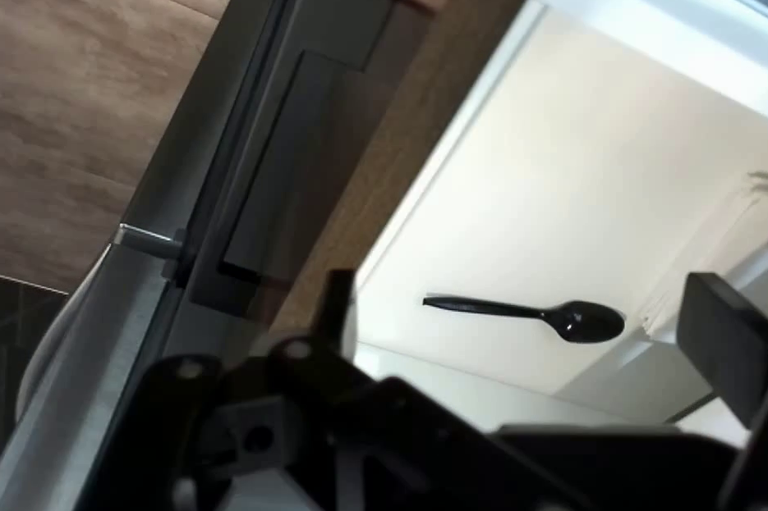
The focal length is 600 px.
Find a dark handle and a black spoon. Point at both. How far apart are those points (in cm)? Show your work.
Dark handle: at (455, 303), depth ≈ 40.5 cm
Black spoon: at (586, 321), depth ≈ 40.4 cm
Gap in the image plane ≈ 8.9 cm
Depth gap = 40.5 − 40.4 = 0.1 cm
Straight-line distance = √(gap in the image plane² + depth gap²) = √(8.9² + 0.1²) = 8.9 cm
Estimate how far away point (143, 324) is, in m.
0.439
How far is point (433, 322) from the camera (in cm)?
43.0
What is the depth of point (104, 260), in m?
0.462
